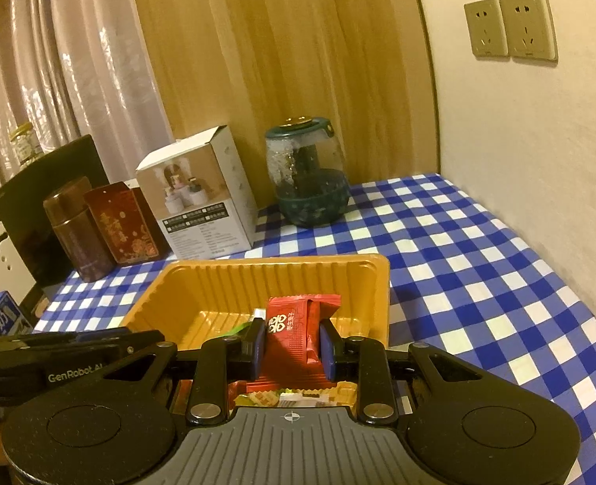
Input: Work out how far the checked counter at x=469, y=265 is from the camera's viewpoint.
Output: 32.7 centimeters
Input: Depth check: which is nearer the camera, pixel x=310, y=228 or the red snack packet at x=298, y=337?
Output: the red snack packet at x=298, y=337
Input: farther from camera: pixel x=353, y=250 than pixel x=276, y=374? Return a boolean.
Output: true
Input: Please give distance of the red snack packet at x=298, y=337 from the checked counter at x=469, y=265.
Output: 29.3 centimeters
